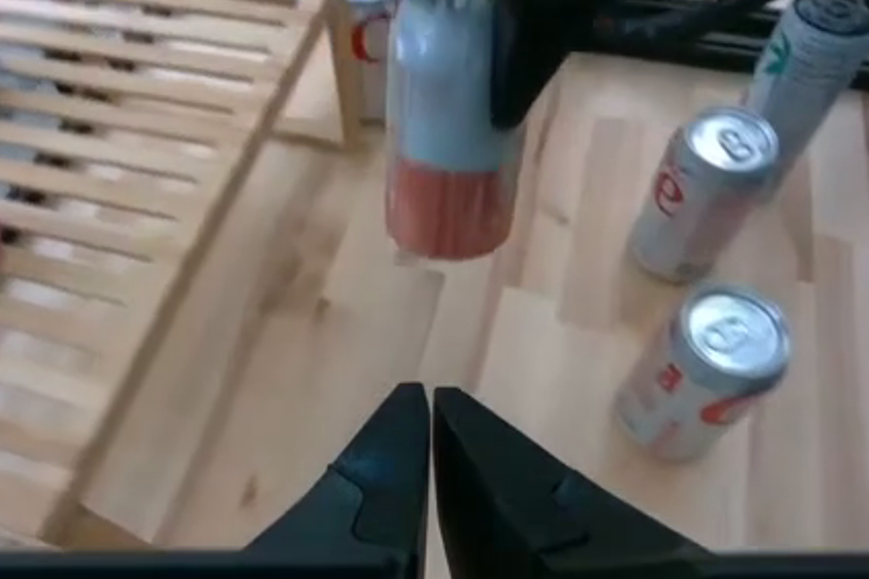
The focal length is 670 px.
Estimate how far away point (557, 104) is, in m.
0.600
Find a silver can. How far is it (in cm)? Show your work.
Location: (713, 363)
Edges: (664, 330), (747, 414)
Size in the image = √((747 − 664)² + (414 − 330)²) = 118 px
True size ≈ 6.1 cm
Distance = focal length × true size / size in the image = 670 × 6.1 / 118 = 34.6 cm
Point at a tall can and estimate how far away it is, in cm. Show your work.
Location: (826, 33)
Edges: (762, 58), (831, 104)
Size in the image = √((831 − 762)² + (104 − 58)²) = 83 px
True size ≈ 5.4 cm
Distance = focal length × true size / size in the image = 670 × 5.4 / 83 = 43.6 cm
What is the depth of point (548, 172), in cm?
56.1
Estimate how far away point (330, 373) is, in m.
0.477
